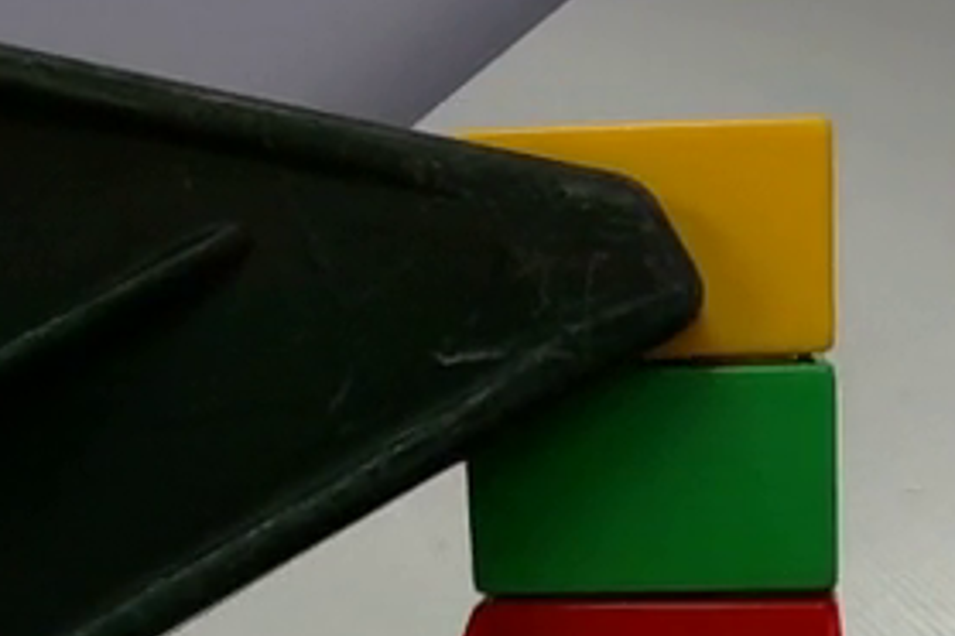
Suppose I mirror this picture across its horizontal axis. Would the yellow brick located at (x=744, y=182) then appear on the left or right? Right
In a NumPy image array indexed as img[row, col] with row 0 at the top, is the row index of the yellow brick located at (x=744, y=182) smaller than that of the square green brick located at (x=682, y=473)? Yes
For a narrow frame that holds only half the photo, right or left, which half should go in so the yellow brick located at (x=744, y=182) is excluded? Left
